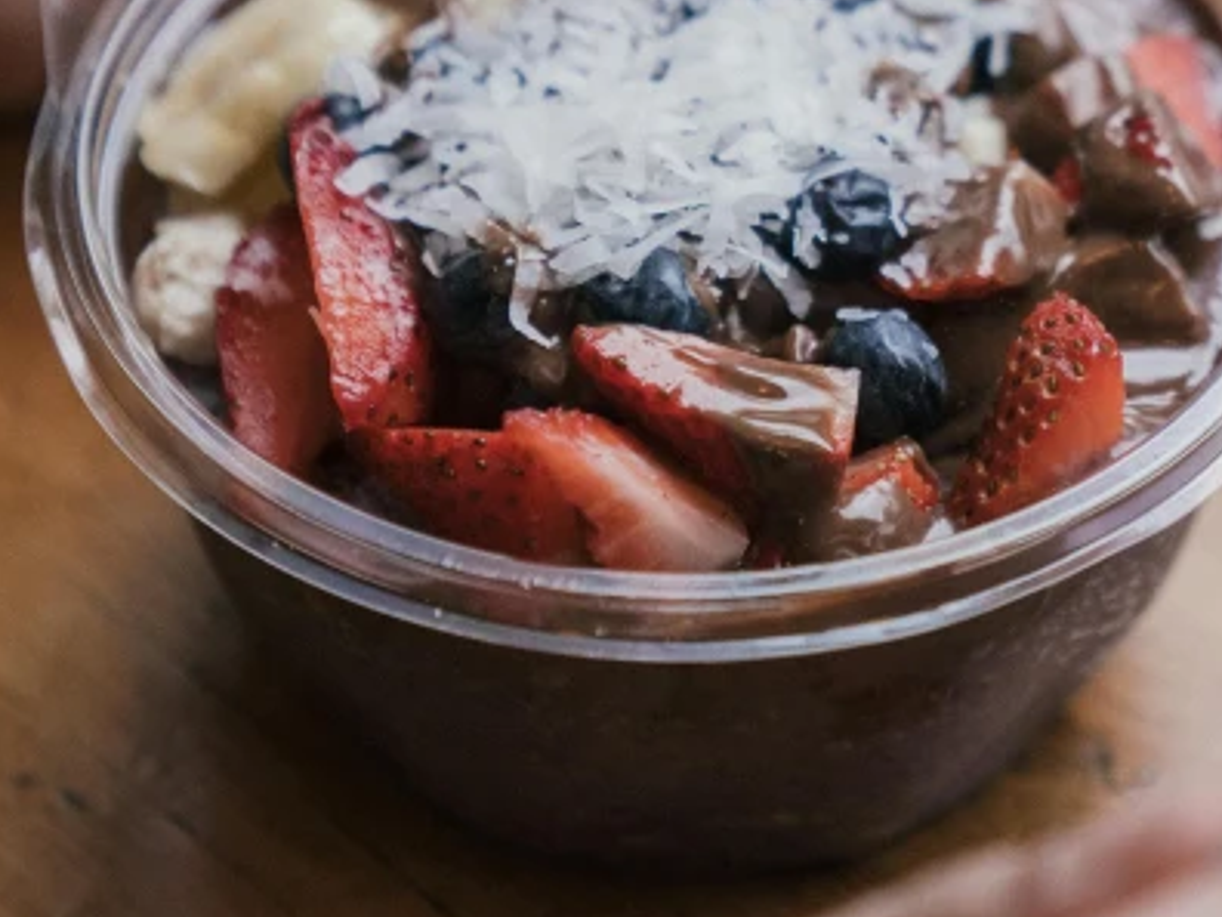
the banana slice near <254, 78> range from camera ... 498 millimeters
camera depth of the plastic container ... 436 millimeters
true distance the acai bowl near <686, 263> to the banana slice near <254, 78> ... 67 millimeters
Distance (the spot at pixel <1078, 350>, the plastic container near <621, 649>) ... 61 millimeters
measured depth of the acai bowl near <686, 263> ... 462 millimeters
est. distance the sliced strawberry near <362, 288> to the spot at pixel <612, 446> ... 38 millimeters
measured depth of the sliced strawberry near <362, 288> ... 463 millimeters
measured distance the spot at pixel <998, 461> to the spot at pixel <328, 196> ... 83 millimeters
